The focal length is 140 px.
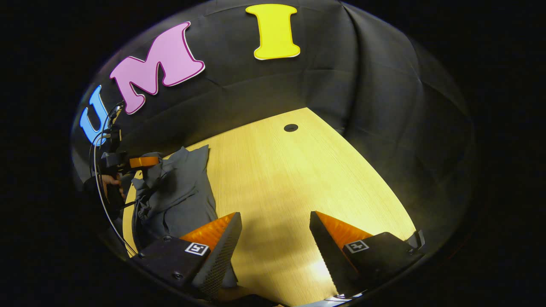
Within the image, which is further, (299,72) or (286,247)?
(299,72)

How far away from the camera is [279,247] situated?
0.228m

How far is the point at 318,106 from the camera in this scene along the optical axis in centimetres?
58.3

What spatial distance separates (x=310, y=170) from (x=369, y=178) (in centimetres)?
16.9

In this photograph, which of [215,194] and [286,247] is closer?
[286,247]

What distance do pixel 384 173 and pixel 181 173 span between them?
86.8 centimetres

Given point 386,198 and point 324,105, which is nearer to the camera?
point 386,198

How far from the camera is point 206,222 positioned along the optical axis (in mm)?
282

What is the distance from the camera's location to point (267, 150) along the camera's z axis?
45.1 cm

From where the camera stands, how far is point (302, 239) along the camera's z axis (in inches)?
9.11

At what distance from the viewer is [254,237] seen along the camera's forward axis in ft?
0.829

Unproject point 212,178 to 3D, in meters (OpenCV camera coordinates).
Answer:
(-0.203, 0.080, 0.413)

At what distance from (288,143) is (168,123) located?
1.576 ft

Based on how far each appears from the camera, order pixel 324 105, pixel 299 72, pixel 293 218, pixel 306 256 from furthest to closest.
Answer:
pixel 324 105 → pixel 299 72 → pixel 293 218 → pixel 306 256

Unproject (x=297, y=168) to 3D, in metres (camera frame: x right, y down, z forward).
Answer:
(0.065, 0.036, 0.375)

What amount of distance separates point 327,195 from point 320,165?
0.333 feet

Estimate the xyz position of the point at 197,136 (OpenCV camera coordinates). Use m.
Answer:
(-0.344, -0.106, 0.545)

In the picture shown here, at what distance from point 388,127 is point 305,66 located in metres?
0.413

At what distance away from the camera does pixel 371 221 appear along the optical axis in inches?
8.43

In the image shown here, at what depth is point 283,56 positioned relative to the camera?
0.345 metres

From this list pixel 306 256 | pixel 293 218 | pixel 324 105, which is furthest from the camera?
pixel 324 105

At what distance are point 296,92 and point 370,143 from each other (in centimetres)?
41.2

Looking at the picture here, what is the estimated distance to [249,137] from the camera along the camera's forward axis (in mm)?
523
